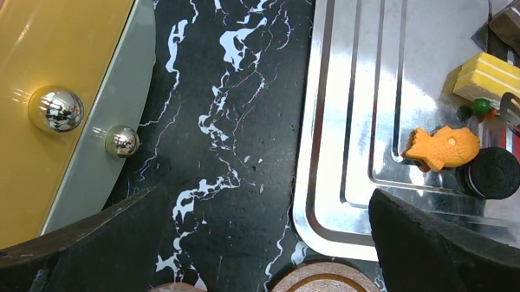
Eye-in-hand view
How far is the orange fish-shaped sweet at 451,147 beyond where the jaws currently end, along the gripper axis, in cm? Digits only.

10.9

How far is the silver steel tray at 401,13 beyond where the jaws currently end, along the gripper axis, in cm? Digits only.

22.9

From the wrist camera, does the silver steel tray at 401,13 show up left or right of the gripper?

right

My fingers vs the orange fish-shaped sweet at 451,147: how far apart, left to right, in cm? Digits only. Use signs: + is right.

15.5

